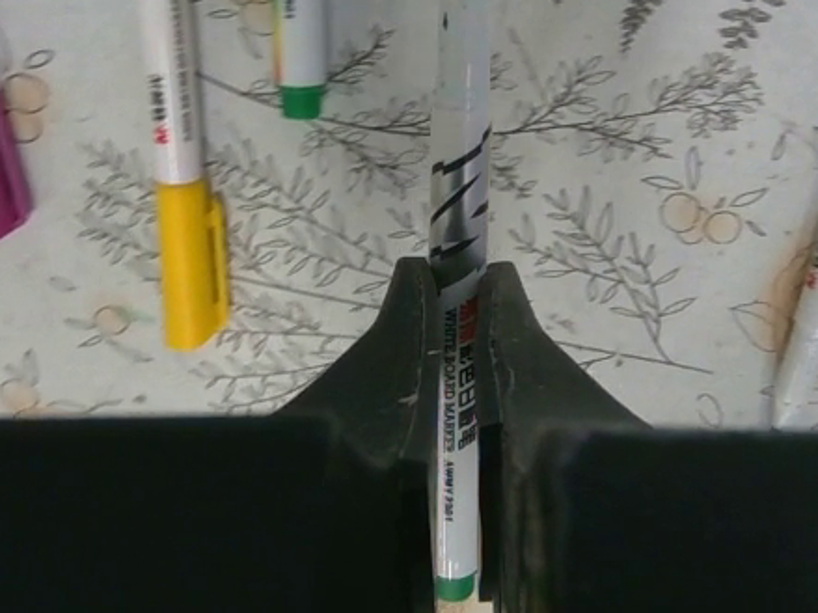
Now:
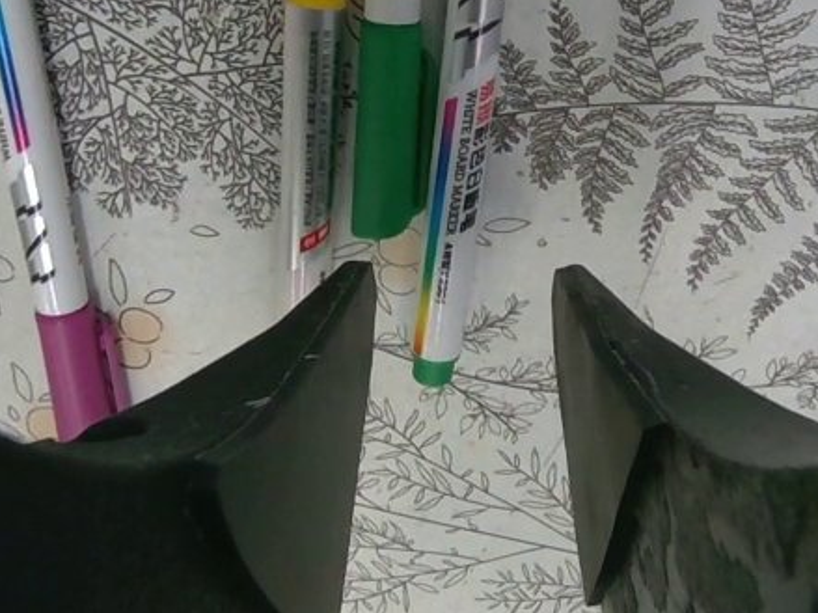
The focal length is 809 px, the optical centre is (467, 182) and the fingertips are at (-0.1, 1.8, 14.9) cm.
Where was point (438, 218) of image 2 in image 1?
out of view
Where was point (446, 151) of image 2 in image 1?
out of view
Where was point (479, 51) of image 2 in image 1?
out of view
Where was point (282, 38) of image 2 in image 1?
out of view
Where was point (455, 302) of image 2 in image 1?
[308, 21]
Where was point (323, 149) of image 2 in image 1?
out of view
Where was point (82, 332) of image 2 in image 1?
out of view
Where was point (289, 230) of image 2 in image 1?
out of view
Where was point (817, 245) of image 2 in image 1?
out of view
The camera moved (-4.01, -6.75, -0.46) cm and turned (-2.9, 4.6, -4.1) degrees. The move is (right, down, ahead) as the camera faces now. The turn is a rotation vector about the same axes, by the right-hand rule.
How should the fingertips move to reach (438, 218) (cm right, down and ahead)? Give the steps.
Same point in image 1: out of view, so can't triangulate
Depth by eye ≈ 15.4 cm
Right of the camera = (x − centre x) × depth ÷ focal length = (438 − 467) × 15.4 ÷ 809 = -0.6 cm
Down from the camera = (y − centre y) × depth ÷ focal length = (218 − 182) × 15.4 ÷ 809 = 0.7 cm
From the fingertips = (right, down, depth) − fingertips = (-0.6, 0.7, 15.4) − (-0.1, 1.8, 14.9) = (-0.5, -1.1, 0.5) cm
Would the fingertips close on that exact spot? maybe
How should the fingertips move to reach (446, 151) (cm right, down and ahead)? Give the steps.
Same point in image 1: out of view, so can't triangulate
Depth by eye ≈ 14.9 cm
Right of the camera = (x − centre x) × depth ÷ focal length = (446 − 467) × 14.9 ÷ 809 = -0.4 cm
Down from the camera = (y − centre y) × depth ÷ focal length = (151 − 182) × 14.9 ÷ 809 = -0.6 cm
From the fingertips = (right, down, depth) − fingertips = (-0.4, -0.6, 14.9) − (-0.1, 1.8, 14.9) = (-0.3, -2.4, 0.0) cm
Would the fingertips close on that exact spot? no
